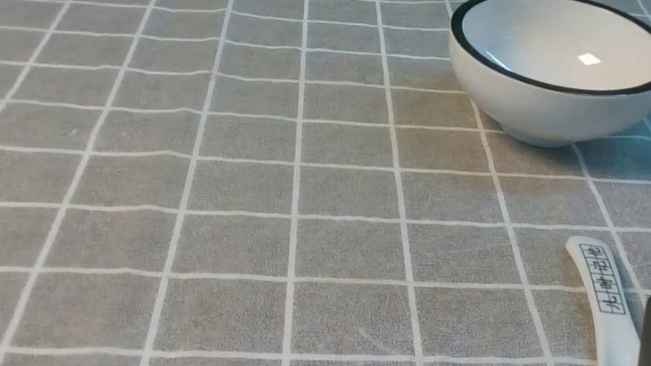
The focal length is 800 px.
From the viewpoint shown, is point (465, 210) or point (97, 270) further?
point (465, 210)

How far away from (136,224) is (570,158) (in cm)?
21.2

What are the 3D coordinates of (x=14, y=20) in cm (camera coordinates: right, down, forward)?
(-17.8, -9.4, 48.1)

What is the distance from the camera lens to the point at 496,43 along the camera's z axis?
425mm

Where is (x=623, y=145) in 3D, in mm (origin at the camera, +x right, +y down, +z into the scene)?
(157, -20, 414)

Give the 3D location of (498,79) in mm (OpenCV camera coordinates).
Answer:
(79, -48, 364)

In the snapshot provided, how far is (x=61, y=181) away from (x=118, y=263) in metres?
0.06

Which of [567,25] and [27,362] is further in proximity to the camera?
[567,25]

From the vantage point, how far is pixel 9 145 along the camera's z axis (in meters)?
0.39

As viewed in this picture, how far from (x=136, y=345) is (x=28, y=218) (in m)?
0.09

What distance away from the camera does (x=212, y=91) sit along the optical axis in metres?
0.43

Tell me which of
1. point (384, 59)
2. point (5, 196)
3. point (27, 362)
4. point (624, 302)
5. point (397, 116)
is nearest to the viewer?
point (27, 362)

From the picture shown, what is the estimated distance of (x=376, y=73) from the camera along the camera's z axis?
460 mm

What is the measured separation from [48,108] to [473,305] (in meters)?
0.23

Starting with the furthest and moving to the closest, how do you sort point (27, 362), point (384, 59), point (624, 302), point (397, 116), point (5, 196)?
point (384, 59)
point (397, 116)
point (5, 196)
point (624, 302)
point (27, 362)

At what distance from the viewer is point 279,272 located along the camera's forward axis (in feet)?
1.07

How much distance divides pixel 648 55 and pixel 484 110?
0.303ft

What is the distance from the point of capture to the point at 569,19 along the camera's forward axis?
434 mm

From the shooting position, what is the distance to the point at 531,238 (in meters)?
0.35

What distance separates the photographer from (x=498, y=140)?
1.348ft

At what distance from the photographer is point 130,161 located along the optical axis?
14.95 inches

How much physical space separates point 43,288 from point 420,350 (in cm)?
14.2

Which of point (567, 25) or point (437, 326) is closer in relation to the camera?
point (437, 326)
